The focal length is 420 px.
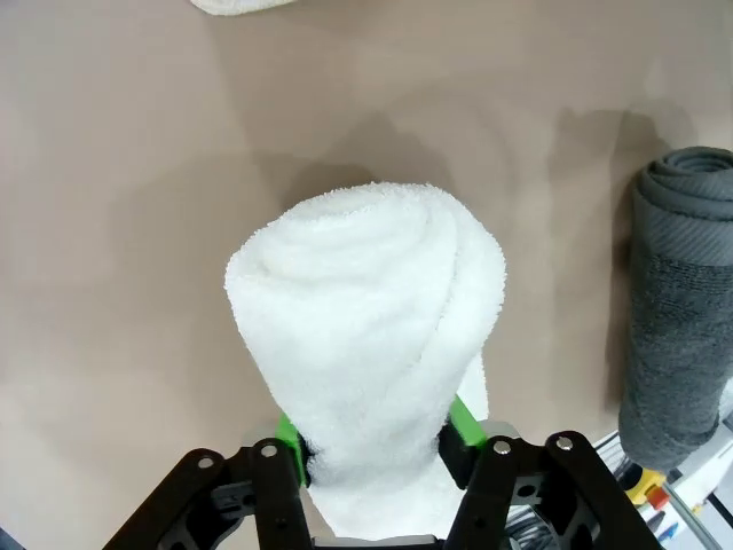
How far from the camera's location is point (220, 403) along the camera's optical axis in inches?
7.01

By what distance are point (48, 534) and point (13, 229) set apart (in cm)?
23.0

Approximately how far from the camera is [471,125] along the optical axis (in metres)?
0.153

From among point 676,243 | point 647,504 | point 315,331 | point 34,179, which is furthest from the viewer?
point 647,504

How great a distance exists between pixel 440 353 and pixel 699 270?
0.447 ft

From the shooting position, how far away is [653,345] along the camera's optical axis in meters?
0.178

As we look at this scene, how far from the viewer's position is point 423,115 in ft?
0.484

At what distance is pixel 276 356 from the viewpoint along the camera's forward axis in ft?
0.346

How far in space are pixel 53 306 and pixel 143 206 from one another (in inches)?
2.50

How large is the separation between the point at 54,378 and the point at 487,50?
238 mm

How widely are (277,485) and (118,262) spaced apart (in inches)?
4.23

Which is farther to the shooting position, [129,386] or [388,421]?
[129,386]

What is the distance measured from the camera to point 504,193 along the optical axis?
168 millimetres

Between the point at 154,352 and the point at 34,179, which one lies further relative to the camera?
the point at 154,352

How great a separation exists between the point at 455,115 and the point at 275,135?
2.71 inches

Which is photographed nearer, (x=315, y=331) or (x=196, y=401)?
(x=315, y=331)

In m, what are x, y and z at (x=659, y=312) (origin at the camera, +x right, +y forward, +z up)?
(0.144, 0.169, -0.015)

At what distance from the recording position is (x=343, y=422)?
11.1 centimetres

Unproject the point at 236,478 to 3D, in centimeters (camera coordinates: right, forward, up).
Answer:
(-3.4, 9.6, -5.1)

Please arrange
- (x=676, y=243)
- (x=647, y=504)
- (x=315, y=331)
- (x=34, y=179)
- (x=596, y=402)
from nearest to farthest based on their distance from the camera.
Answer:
(x=315, y=331) → (x=34, y=179) → (x=676, y=243) → (x=596, y=402) → (x=647, y=504)

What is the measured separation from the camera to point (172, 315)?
156 mm

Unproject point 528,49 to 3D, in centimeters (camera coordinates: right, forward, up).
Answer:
(6.7, 14.4, 9.6)

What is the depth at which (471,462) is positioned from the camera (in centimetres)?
10.8
